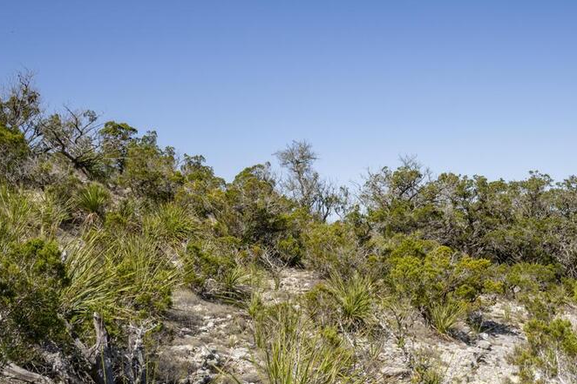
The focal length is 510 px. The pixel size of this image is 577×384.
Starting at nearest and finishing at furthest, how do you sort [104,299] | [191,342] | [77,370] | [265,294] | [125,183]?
[77,370]
[104,299]
[191,342]
[265,294]
[125,183]

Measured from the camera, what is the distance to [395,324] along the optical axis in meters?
7.24

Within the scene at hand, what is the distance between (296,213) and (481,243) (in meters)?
5.54

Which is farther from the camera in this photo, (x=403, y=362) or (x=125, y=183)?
(x=125, y=183)

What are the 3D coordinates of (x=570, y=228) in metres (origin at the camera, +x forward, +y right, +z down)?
(14.28, 8.15, 1.11)

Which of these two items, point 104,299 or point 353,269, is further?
point 353,269

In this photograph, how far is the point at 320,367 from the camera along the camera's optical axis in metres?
4.73

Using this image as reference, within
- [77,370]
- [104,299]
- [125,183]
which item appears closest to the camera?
[77,370]

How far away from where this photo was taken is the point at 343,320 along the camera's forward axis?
7.97 m

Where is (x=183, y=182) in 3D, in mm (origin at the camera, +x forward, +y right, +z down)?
(15127, -3036, -219)

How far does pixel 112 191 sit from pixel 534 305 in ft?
40.1

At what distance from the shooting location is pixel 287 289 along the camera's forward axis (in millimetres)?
10415

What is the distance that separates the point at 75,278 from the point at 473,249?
465 inches

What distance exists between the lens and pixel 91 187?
12.2 meters

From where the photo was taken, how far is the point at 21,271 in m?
4.16

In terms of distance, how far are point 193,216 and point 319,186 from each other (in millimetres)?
4845

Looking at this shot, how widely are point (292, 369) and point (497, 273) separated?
30.9ft

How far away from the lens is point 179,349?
672 cm

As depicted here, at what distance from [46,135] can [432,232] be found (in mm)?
12282

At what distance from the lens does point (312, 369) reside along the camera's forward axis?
462cm

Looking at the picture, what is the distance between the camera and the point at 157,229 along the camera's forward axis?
1042cm

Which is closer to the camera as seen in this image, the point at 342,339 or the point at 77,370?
the point at 77,370

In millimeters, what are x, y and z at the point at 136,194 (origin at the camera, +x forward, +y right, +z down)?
(14509, -4227, 135)
